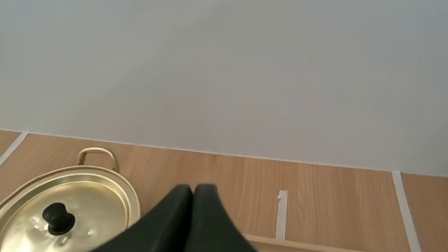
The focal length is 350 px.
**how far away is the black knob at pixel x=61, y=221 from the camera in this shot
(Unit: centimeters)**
About 36.7 centimeters

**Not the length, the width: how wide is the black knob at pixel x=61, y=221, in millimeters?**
About 33 millimeters

